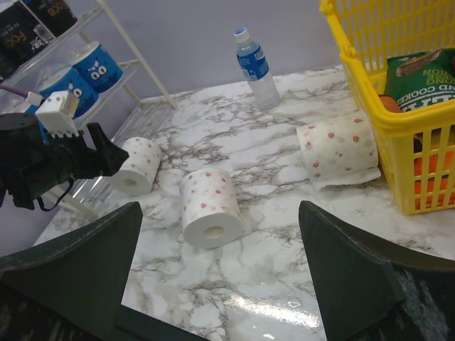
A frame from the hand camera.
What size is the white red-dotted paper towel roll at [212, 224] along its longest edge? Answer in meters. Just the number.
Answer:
0.149
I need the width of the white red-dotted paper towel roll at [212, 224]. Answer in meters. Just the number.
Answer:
0.099
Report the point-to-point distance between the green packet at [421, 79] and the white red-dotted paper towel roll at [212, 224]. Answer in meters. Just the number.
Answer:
0.447
